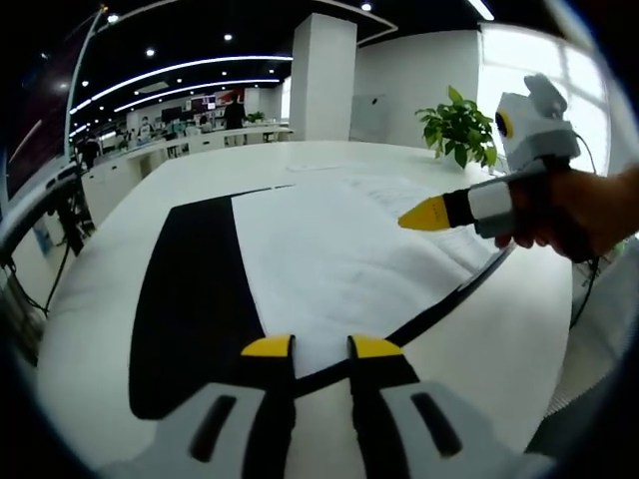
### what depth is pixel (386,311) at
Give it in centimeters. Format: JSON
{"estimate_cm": 13.9}

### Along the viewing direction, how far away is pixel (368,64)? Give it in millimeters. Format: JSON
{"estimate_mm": 2703}

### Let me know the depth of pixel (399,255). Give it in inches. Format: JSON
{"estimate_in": 7.5}

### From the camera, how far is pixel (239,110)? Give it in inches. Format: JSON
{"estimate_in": 138.2}

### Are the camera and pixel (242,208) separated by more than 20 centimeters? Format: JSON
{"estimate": true}

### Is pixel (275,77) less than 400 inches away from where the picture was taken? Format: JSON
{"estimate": true}

